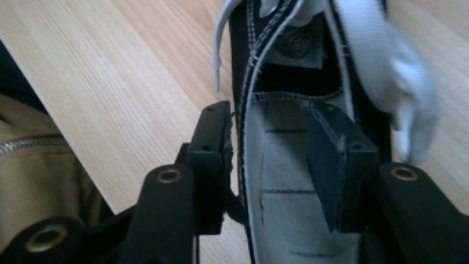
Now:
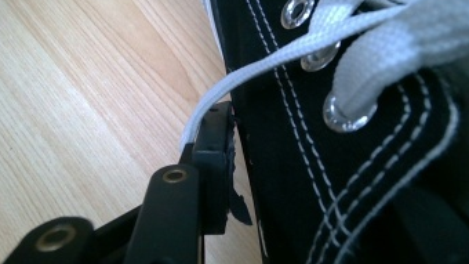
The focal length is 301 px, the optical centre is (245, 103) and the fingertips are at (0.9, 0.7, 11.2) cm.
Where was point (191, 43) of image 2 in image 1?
out of view
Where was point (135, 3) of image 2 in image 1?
out of view
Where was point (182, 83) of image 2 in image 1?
[203, 17]
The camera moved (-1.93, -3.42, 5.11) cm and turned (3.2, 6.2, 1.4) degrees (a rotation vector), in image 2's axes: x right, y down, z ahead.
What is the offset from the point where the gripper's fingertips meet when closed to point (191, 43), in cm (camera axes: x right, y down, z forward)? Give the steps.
Match in image 1: out of view, so can't triangulate
Depth by eye ≈ 14.3 cm
Right of the camera = (x - centre x) × depth / focal length = (191 - 245) × 14.3 / 301 = -2.6 cm
Down from the camera = (y - centre y) × depth / focal length = (43 - 103) × 14.3 / 301 = -2.9 cm
From the fingertips = (right, down, depth) - fingertips = (-2.6, -2.9, 14.3) - (0.9, 0.7, 11.2) = (-3.5, -3.6, 3.1) cm
Between the fingers? no
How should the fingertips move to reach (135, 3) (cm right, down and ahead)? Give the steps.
Match in image 1: out of view, so can't triangulate
Depth by eye ≈ 15.1 cm
Right of the camera = (x - centre x) × depth / focal length = (135 - 245) × 15.1 / 301 = -5.5 cm
Down from the camera = (y - centre y) × depth / focal length = (3 - 103) × 15.1 / 301 = -5.0 cm
From the fingertips = (right, down, depth) - fingertips = (-5.5, -5.0, 15.1) - (0.9, 0.7, 11.2) = (-6.4, -5.7, 3.9) cm
Between the fingers? no
